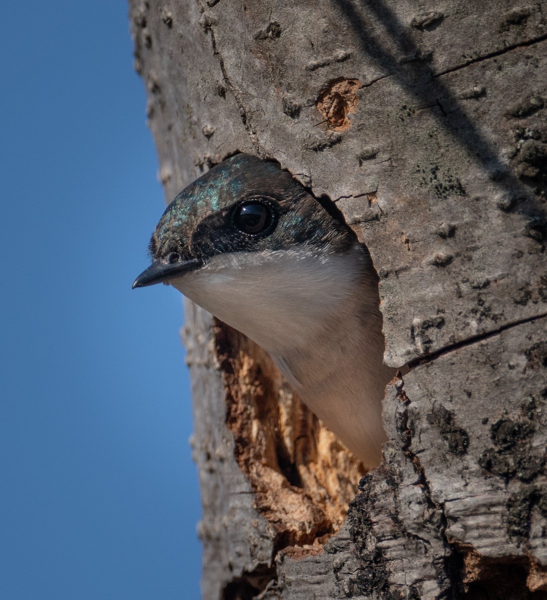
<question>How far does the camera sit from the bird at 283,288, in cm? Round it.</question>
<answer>15</answer>
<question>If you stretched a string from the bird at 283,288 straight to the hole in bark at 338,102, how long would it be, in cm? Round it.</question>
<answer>3</answer>
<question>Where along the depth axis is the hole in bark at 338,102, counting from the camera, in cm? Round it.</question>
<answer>14</answer>
